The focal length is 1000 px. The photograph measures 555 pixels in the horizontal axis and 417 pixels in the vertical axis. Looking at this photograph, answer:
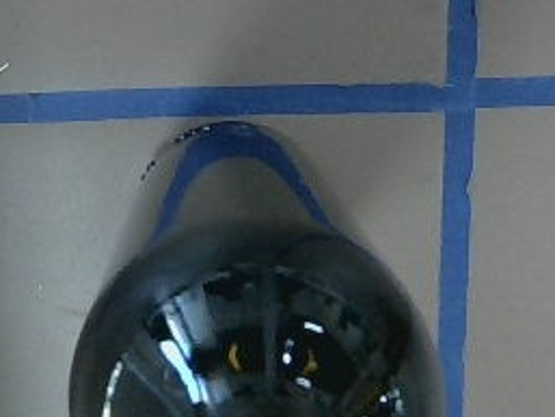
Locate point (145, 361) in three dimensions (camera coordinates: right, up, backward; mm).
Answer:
(-24, -28, -183)

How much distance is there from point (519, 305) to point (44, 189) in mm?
169

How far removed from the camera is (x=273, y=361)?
17.9cm

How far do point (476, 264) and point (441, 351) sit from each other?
3.3 cm

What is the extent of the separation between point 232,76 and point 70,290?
9.4 cm

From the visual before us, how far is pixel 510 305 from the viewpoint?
357 mm

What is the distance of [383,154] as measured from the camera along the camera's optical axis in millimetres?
341

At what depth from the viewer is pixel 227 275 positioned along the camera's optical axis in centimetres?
18.8

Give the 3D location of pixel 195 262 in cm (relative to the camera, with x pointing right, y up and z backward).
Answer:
(-1.6, -1.0, -19.1)

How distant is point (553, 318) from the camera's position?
360 mm

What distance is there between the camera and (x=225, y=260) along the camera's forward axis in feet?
0.624

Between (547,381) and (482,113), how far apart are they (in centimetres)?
9.9

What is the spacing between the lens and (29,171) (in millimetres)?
333

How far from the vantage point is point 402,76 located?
1.097 feet

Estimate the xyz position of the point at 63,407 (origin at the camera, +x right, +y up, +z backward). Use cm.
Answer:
(-7.6, -7.1, -35.5)

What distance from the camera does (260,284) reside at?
187 mm

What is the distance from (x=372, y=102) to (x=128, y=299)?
6.50 inches
